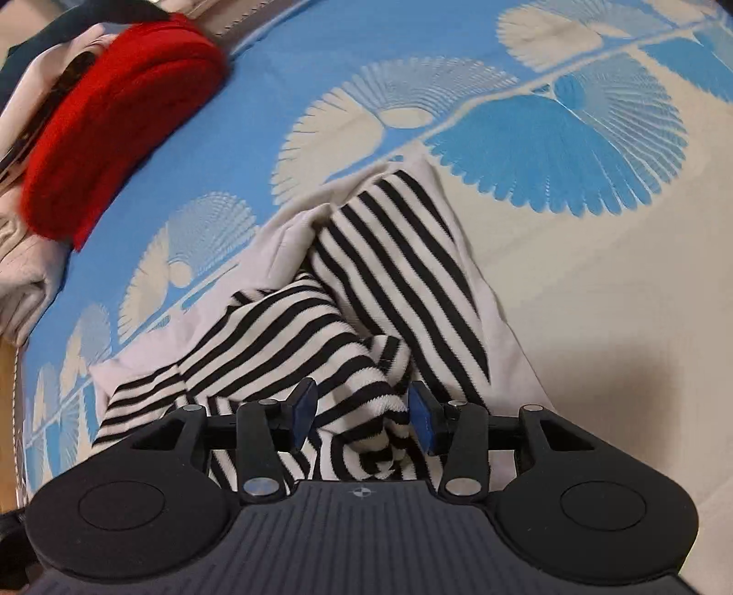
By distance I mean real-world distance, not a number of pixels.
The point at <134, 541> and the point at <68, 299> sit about 0.864 m from each other.
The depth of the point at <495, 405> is 0.177 m.
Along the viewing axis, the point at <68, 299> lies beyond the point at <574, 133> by 0.379 m.
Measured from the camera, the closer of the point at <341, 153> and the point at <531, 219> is the point at <531, 219>.
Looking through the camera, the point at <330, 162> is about 0.311 m away.
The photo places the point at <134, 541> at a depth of 0.036 m.
